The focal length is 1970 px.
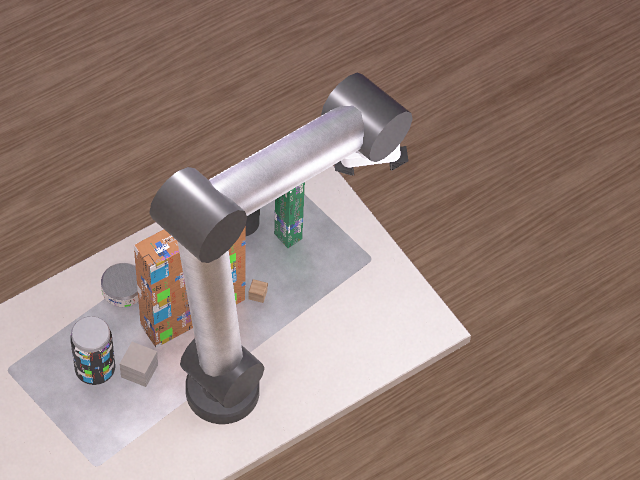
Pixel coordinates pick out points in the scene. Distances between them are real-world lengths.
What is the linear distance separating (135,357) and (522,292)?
55.70 inches

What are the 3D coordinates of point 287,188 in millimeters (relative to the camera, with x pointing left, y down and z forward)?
(53, -84, 3230)

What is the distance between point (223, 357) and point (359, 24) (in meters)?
1.941

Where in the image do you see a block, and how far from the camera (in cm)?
(258,291), 381.4 cm

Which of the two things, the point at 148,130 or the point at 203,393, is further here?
the point at 148,130

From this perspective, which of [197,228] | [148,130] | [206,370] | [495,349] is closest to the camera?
[197,228]

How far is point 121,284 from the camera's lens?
3808mm

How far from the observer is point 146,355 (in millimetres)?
3704

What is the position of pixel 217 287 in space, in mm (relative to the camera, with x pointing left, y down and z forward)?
(172, 79, 3296)

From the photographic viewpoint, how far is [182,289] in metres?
3.660

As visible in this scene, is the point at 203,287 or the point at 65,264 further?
the point at 65,264

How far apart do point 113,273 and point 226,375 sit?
14.95 inches

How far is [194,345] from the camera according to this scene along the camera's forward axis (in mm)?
3610

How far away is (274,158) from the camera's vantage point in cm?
321.3

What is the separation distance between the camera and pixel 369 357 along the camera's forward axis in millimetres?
3778

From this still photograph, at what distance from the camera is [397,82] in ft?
16.968

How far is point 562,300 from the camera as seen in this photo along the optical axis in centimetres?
482.4

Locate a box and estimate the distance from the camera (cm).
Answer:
(290, 216), 381.3 cm

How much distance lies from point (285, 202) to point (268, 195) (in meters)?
0.584
